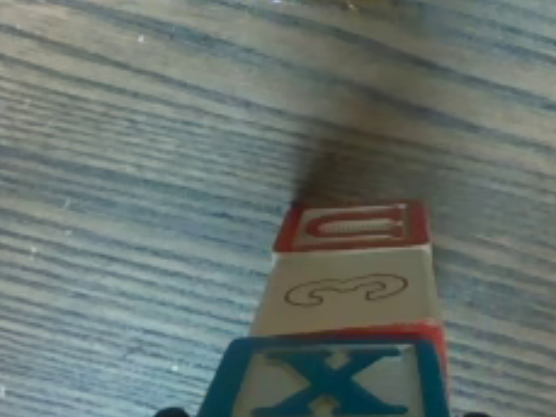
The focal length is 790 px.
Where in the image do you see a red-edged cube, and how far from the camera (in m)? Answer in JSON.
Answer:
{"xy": [358, 226], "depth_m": 0.155}

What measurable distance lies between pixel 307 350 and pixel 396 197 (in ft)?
0.263

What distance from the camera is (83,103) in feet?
0.575

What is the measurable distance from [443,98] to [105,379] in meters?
0.103

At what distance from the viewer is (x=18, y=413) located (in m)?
0.200

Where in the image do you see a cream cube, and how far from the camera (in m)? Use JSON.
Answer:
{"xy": [358, 289], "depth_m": 0.127}

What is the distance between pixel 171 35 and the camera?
168 mm

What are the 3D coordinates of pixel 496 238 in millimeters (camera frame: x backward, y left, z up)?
(-173, -49, -7)

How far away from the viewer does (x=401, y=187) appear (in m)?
0.172

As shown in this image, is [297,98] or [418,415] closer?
[418,415]

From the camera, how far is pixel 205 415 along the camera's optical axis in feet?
0.291

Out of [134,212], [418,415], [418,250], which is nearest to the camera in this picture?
[418,415]

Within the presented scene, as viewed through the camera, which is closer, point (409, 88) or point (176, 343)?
point (409, 88)

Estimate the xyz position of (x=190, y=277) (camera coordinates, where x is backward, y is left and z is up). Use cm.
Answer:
(-18.4, 1.9, -1.6)

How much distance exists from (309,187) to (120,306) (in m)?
0.053

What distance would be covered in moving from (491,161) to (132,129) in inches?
3.10

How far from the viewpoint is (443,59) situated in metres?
0.163

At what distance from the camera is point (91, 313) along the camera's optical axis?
19.0 cm

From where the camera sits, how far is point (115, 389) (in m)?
0.195
